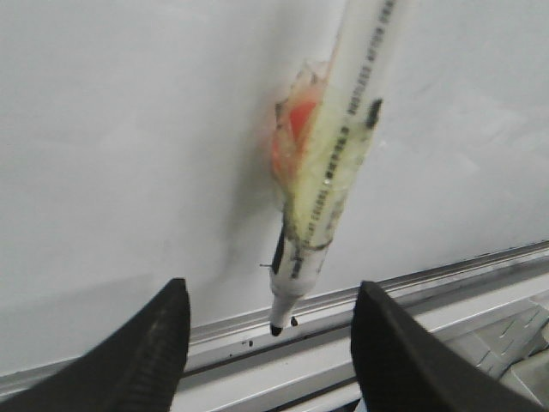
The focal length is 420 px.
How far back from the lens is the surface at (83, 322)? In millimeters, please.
around 129 mm
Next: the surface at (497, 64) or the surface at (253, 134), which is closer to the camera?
the surface at (253, 134)
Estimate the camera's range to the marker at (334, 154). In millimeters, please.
around 99 mm
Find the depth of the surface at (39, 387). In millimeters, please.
around 65 mm
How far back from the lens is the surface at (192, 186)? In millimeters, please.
around 118 mm
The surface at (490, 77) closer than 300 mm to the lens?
yes
